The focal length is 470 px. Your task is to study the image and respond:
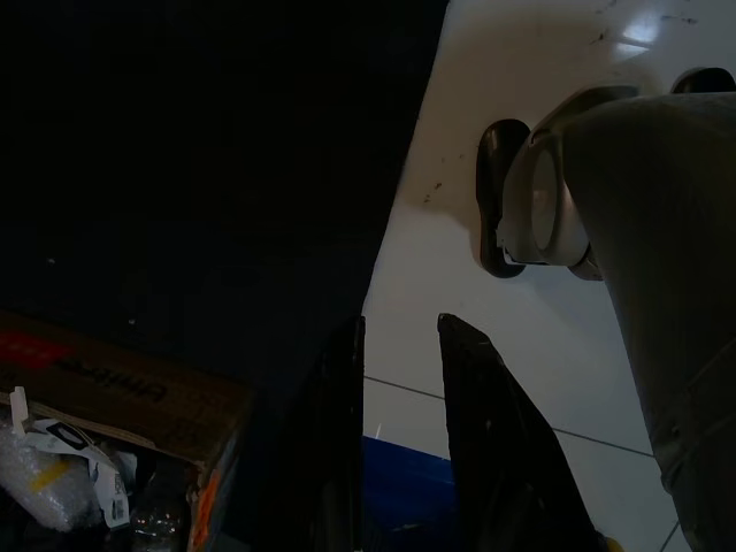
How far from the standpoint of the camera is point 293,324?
0.630 meters

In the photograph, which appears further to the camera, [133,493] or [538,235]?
[133,493]

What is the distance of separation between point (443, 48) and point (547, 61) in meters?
0.121

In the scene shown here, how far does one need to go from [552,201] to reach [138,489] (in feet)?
1.860

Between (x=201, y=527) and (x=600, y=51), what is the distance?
0.699 meters

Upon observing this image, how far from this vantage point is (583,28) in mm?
527

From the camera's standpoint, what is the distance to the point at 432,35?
53.6cm

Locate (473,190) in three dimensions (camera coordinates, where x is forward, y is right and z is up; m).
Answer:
(0.585, 0.126, 0.105)

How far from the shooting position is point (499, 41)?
0.536 metres

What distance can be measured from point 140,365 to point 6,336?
15.8 centimetres

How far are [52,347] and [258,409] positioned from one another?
266 mm

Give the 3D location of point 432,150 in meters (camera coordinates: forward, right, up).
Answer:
(0.573, 0.074, 0.152)

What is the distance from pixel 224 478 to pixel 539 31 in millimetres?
655

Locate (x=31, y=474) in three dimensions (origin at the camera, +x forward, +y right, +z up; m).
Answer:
(0.481, -0.351, -0.206)

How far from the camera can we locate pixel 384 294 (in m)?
0.627

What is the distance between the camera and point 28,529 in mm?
499

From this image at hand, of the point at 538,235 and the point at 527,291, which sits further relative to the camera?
the point at 527,291

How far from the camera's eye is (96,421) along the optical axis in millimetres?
470

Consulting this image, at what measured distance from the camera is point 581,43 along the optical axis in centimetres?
53.1

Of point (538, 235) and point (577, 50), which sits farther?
point (577, 50)

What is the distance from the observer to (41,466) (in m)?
0.486
